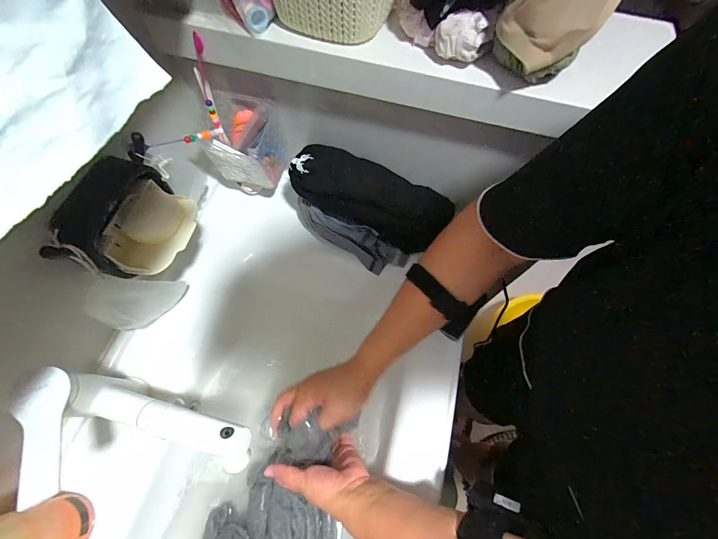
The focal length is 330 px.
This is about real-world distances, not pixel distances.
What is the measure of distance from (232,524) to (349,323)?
328mm

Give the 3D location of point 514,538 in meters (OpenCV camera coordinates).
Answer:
(0.127, 0.221, 0.270)

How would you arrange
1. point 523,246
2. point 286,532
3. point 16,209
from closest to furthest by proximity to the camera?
point 16,209 < point 523,246 < point 286,532

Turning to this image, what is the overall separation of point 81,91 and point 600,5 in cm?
38.9

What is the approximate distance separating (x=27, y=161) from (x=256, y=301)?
425mm

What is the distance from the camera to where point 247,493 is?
47.7cm

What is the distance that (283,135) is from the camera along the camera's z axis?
51.5cm

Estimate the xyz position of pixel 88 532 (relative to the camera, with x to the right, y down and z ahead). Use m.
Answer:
(-0.308, 0.298, 0.374)

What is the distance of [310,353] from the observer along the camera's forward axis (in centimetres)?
57.9

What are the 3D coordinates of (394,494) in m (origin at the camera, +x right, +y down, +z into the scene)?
(0.038, 0.236, 0.346)

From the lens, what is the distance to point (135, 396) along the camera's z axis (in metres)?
0.343

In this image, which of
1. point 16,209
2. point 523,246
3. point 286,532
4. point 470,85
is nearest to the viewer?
point 16,209

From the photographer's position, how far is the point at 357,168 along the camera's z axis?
0.489 m

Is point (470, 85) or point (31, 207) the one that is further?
point (470, 85)

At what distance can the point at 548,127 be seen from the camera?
36.8 centimetres

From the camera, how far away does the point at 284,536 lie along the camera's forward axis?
0.438m

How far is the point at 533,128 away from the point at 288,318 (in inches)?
17.65

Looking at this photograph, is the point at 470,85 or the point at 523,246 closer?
the point at 470,85

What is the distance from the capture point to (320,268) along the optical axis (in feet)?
1.810

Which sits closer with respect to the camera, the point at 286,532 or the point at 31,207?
the point at 31,207

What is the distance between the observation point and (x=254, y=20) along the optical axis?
358 mm

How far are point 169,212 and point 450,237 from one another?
0.339 m

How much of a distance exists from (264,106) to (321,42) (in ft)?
0.480
